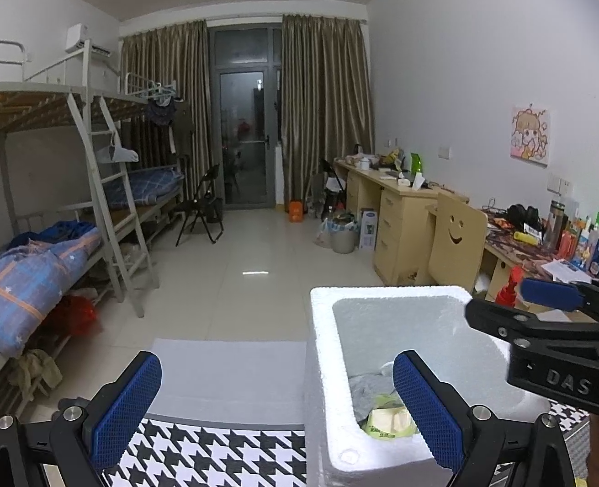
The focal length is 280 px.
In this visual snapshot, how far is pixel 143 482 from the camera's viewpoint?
0.589 feet

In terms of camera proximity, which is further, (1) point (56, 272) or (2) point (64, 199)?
(2) point (64, 199)

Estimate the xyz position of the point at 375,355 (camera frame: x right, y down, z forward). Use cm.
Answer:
(8.5, 11.9, 28.1)

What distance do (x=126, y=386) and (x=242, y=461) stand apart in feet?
0.795

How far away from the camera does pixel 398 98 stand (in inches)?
104.61

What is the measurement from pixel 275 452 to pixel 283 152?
11.592 feet

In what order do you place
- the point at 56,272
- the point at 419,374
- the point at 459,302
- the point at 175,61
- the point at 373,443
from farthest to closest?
the point at 175,61 → the point at 56,272 → the point at 459,302 → the point at 373,443 → the point at 419,374

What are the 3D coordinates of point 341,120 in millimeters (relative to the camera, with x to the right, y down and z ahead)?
(561, -1610, 3416)

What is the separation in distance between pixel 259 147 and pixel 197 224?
1.323m

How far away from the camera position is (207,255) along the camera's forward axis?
2.471 metres

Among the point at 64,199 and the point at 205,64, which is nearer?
the point at 64,199

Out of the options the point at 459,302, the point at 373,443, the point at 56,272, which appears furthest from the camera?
the point at 56,272

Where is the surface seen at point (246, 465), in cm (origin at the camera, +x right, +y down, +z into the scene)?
(-5.1, 23.3, 22.5)

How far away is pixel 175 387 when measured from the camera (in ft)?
1.040

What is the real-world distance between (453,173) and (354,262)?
3.721 ft

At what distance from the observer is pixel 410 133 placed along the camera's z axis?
2.534 m

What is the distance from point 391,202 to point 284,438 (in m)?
1.791

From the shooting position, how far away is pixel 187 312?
5.489ft

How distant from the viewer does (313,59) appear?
3073 mm

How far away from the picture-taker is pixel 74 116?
1.063 m

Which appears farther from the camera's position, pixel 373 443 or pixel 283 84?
pixel 283 84

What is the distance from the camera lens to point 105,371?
1.102m

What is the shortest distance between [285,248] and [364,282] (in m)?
0.867
